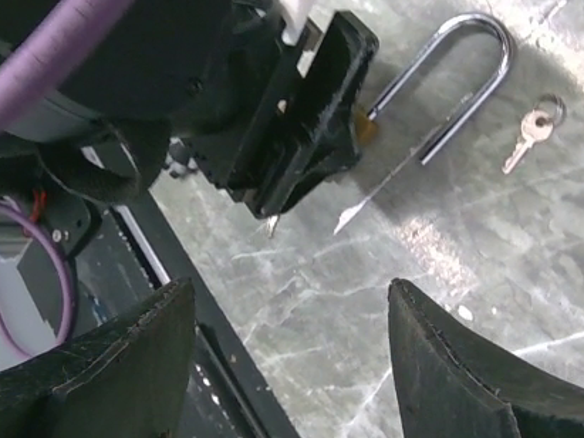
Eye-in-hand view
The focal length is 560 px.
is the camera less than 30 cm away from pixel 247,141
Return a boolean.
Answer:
True
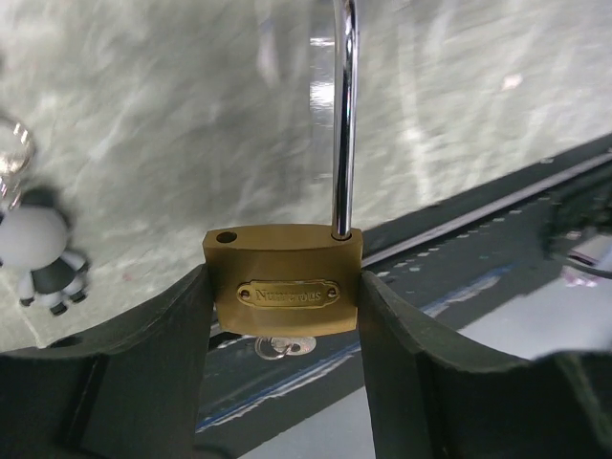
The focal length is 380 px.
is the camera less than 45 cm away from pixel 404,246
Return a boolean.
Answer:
True
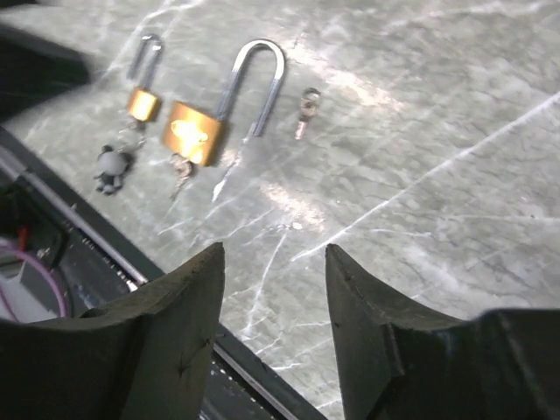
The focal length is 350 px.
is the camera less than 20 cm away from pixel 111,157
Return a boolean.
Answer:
False
